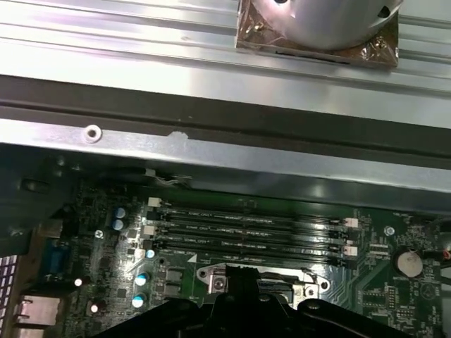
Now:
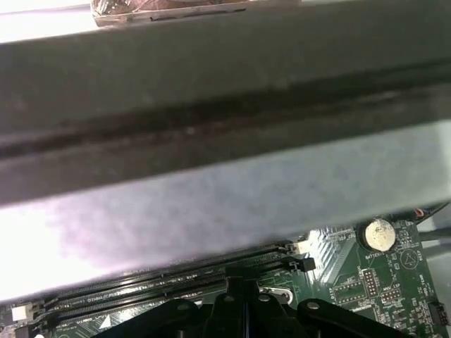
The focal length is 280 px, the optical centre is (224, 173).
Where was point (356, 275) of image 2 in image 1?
[382, 288]
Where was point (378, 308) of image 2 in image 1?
[393, 319]
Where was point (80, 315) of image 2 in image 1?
[178, 247]
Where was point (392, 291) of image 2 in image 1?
[407, 310]
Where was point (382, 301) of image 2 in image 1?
[397, 315]
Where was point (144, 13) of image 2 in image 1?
[273, 46]
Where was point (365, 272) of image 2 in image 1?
[389, 289]
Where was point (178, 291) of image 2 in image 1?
[250, 254]
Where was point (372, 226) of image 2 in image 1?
[405, 255]
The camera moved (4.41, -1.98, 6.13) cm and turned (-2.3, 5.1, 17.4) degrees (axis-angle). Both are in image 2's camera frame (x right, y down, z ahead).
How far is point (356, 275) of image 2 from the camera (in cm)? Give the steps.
Same point in image 1: (382, 288)
Lens distortion: small
With the camera's turn undone = (382, 288) rotated by (2.3, -5.1, -17.4) degrees = (373, 225)
Parallax in y = 225 − 275 = -50 px
Pixels from centre = 225 − 173 = 52 px
Depth = (focal length × move down − pixels from centre × move ahead) / parallax = (280 × (-1.98) − 52 × 6.13) / (-50) = (-554.4 − 318.76) / (-50) = -873.16 / (-50) = 17.5 cm
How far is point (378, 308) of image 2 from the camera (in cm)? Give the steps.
Same point in image 1: (393, 319)
Lens distortion: small
With the camera's turn undone = (393, 319) rotated by (2.3, -5.1, -17.4) degrees = (390, 249)
Parallax in y = 249 − 308 = -59 px
Pixels from centre = 249 − 173 = 76 px
Depth = (focal length × move down − pixels from centre × move ahead) / parallax = (280 × (-1.98) − 76 × 6.13) / (-59) = (-554.4 − 465.88) / (-59) = -1020.28 / (-59) = 17.3 cm
